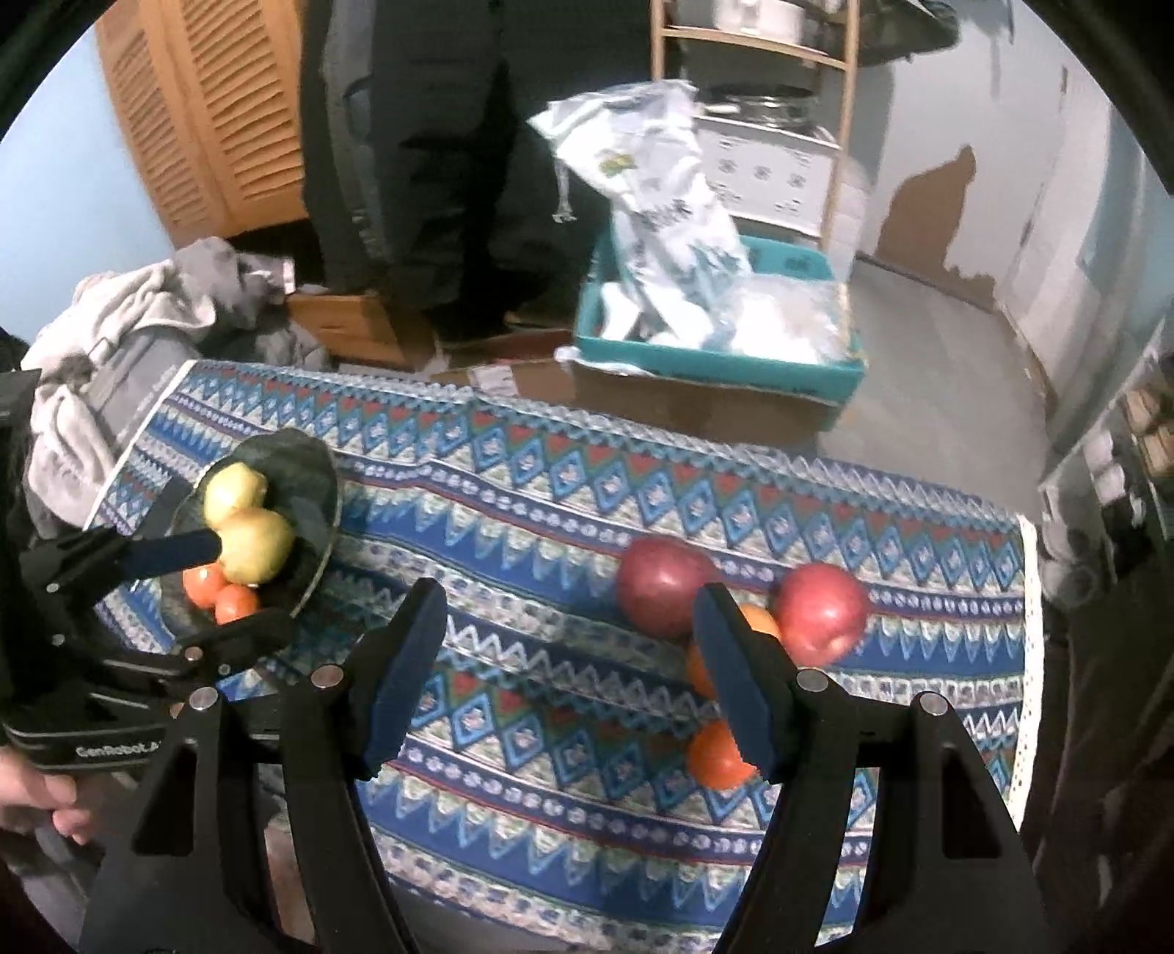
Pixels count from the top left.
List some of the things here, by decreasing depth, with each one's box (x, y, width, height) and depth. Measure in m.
1. cardboard box: [430, 358, 402, 91]; 0.534 m
2. white plastic bag: [706, 274, 141, 90]; 0.475 m
3. white plastic bag: [529, 80, 222, 268]; 0.473 m
4. teal plastic bin: [575, 230, 292, 199]; 0.456 m
5. dark glass bowl: [160, 429, 182, 216]; 0.388 m
6. yellow pear: [203, 462, 65, 68]; 0.350 m
7. yellow pear: [217, 508, 77, 78]; 0.307 m
8. red apple: [616, 536, 104, 104]; 0.261 m
9. small orange fruit: [685, 603, 96, 96]; 0.250 m
10. red apple: [773, 563, 97, 104]; 0.243 m
11. small orange fruit: [686, 720, 70, 71]; 0.223 m

